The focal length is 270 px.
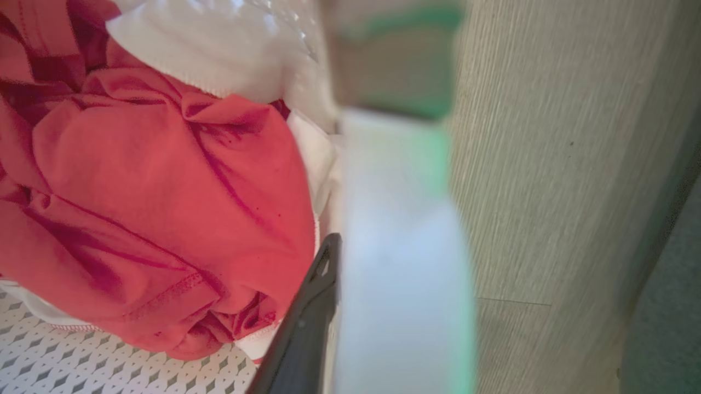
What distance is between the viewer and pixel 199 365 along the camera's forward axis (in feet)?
0.590

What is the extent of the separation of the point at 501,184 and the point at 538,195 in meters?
0.030

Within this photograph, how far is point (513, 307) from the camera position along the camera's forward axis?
24.9 cm

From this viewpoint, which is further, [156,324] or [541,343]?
[541,343]

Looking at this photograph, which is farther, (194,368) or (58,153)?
(194,368)

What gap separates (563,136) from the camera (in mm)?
179

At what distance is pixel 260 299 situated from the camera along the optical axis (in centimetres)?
17.2

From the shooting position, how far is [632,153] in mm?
180

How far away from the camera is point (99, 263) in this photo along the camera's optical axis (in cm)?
14.8

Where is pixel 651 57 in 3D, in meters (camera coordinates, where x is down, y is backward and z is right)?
(-0.086, -0.156, 0.185)

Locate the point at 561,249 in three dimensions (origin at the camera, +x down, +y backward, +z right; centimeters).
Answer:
(4.3, -21.9, 17.4)

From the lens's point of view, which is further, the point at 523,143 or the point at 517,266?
the point at 517,266

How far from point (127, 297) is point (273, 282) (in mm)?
79

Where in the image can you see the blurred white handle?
(402,246)

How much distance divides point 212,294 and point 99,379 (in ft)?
0.318

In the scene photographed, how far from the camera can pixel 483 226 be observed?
0.708 feet

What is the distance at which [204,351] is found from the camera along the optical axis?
0.573 feet

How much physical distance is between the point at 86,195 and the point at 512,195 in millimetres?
277
